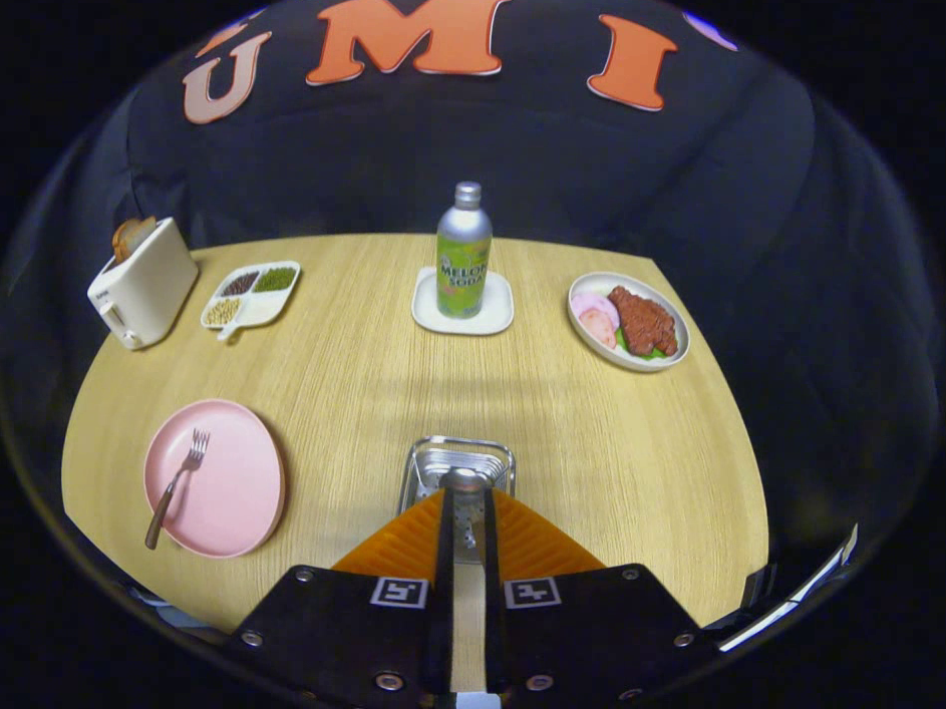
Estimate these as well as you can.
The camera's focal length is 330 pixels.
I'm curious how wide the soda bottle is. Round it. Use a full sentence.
The soda bottle measures 2 inches across.
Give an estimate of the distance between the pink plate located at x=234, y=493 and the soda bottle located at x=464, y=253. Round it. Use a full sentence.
In the real scene, the pink plate and the soda bottle are separated by 15 inches, point to point.
